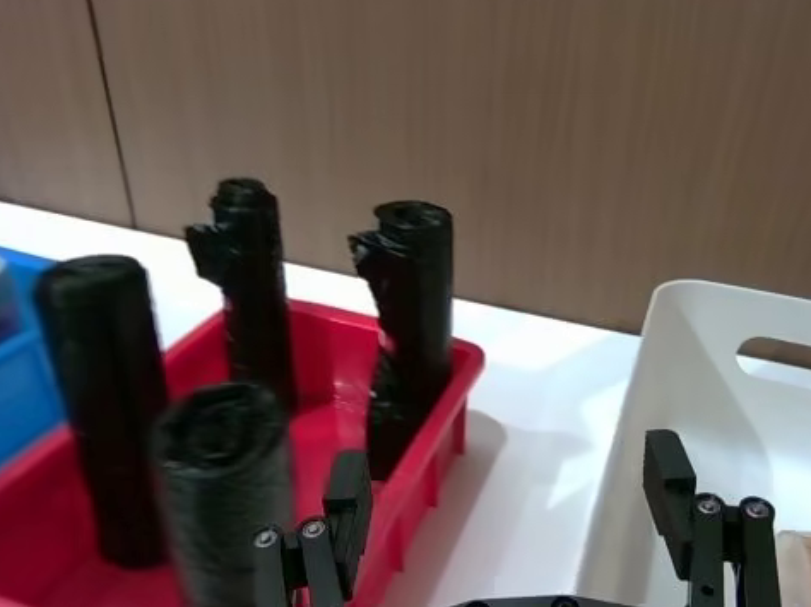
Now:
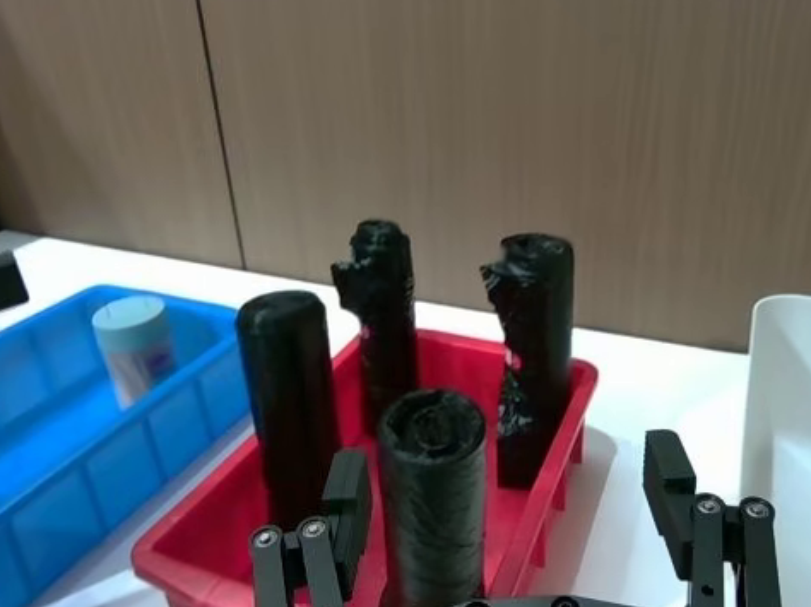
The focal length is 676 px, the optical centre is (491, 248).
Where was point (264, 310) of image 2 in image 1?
[68, 277]
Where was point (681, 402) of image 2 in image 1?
[582, 388]
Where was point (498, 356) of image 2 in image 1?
[374, 335]
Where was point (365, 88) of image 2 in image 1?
[259, 33]
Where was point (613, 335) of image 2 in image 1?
[514, 313]
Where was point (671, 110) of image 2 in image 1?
[586, 73]
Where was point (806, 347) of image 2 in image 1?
[709, 336]
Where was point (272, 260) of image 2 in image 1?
[164, 220]
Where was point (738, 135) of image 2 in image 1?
[656, 105]
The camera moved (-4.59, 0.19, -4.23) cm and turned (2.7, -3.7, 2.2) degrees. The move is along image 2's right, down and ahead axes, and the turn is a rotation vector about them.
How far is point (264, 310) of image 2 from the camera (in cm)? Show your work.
Same point in image 1: (68, 277)
Lens distortion: small
With the camera's turn undone = (68, 277) rotated by (-2.7, 3.7, -2.2) degrees = (127, 322)
Shift in x = 127 - 264 = -137 px
Pixels from centre = 127 - 491 = -364 px
Depth = (focal length × move right - pixels from centre × move ahead) / shift = (676 × (-4.59) - (-364) × (-4.23)) / (-137) = (-3102.84 - 1539.72) / (-137) = -4642.56 / (-137) = 33.9 cm
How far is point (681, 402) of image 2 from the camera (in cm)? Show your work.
Same point in image 1: (582, 388)
Lens distortion: small
With the camera's turn undone = (582, 388) rotated by (-2.7, 3.7, -2.2) degrees = (634, 419)
Shift in x = 634 - 681 = -47 px
Pixels from centre = 634 - 491 = 143 px
Depth = (focal length × move right - pixels from centre × move ahead) / shift = (676 × (-4.59) - 143 × (-4.23)) / (-47) = (-3102.84 - (-604.89)) / (-47) = -2497.95 / (-47) = 53.1 cm
